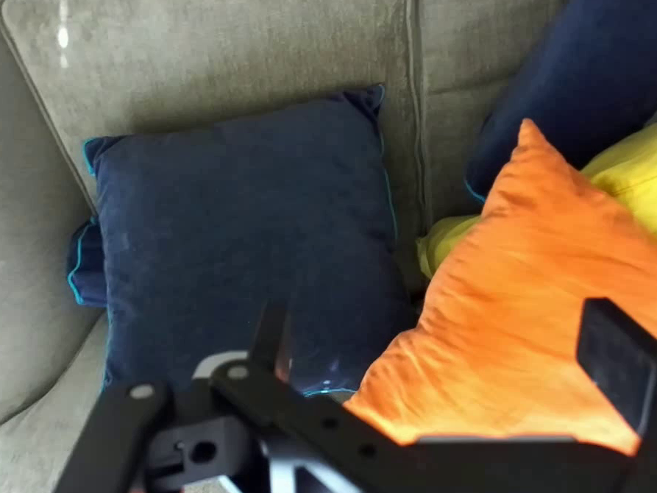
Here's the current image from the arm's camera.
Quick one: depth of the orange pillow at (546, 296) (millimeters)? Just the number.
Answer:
490
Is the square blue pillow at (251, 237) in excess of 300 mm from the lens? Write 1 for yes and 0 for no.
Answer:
1
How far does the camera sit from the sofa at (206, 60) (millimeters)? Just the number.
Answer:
742
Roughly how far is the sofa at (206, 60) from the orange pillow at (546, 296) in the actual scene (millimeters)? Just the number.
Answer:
536
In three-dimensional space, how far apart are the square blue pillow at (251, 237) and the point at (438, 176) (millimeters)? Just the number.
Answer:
333
